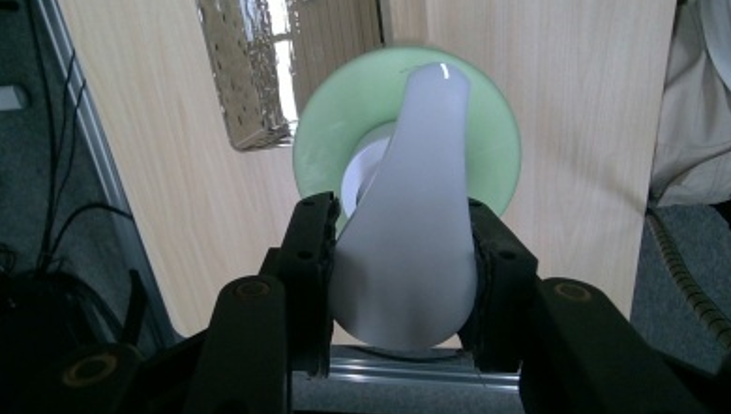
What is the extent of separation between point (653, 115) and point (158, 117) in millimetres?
520

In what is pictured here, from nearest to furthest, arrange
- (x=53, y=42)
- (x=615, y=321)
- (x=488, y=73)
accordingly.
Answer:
1. (x=615, y=321)
2. (x=488, y=73)
3. (x=53, y=42)

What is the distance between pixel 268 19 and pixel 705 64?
41.5 centimetres

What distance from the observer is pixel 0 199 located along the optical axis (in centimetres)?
140.4

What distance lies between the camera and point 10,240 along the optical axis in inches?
57.97

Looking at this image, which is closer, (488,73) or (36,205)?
(488,73)

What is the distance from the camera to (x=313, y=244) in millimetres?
84

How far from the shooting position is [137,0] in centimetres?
42.3

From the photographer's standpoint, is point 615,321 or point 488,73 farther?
point 488,73

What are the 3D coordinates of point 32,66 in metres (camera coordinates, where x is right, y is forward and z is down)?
(-1.000, 1.180, -0.423)

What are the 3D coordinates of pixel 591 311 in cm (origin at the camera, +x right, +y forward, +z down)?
(3.7, 6.7, 1.7)

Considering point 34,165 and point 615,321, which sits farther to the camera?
point 34,165

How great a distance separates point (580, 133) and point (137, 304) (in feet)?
4.870

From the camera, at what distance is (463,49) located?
0.389 metres

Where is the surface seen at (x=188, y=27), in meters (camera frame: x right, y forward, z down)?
(-0.188, 0.424, -0.191)

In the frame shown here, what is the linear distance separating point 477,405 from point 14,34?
182.7 cm

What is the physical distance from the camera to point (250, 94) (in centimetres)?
42.6

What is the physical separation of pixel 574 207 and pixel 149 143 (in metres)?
0.492

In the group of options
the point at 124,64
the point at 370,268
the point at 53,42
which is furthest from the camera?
the point at 53,42

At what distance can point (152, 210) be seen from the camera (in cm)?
52.6

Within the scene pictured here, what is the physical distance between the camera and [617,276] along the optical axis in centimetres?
45.3

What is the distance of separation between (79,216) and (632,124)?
1589 millimetres

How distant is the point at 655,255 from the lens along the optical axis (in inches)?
41.13
